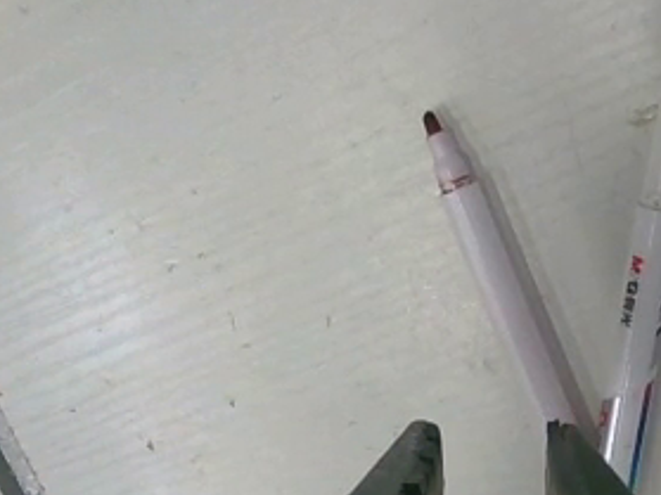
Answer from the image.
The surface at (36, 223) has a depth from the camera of 0.247 meters.
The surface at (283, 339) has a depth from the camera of 0.227 meters.
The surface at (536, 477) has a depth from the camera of 0.209 meters.
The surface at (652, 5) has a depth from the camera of 0.177 meters.
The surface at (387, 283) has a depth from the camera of 0.213 meters.
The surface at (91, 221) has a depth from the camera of 0.241 meters.
